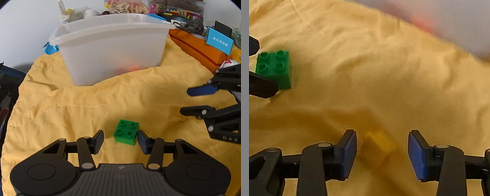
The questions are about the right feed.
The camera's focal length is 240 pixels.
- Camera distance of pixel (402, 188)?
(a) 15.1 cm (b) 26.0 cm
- (a) 15.1 cm
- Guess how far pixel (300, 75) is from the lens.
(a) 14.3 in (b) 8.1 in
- (b) 8.1 in
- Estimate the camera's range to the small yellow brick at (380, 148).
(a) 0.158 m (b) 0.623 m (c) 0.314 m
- (a) 0.158 m
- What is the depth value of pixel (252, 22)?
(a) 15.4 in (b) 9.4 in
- (b) 9.4 in
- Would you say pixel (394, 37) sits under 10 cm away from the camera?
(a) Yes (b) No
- (b) No
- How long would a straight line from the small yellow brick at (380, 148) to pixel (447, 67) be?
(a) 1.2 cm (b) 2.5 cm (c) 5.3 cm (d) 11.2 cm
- (d) 11.2 cm
